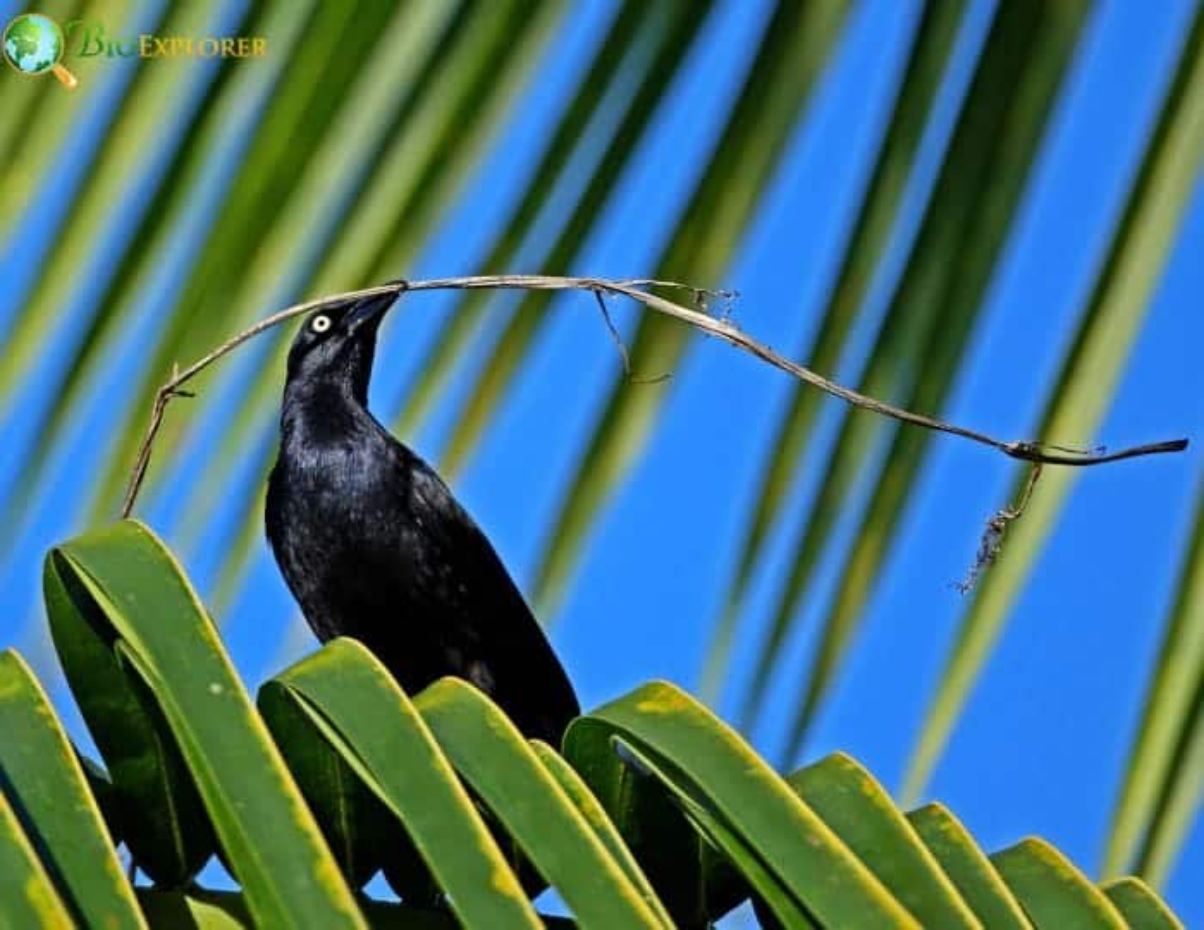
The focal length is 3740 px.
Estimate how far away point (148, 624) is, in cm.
122.4
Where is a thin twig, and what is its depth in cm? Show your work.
Pixel: (664, 310)
Opposite edges: (183, 370), (1180, 439)
Span in the image = √((1180 − 183)² + (439 − 370)²) = 999 px
Real span ≈ 36.0 cm
Distance from the camera = focal length × real span / span in the image = 3740 × 36.0 / 999 = 134.8 cm
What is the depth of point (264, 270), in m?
1.299
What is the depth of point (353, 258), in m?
1.302
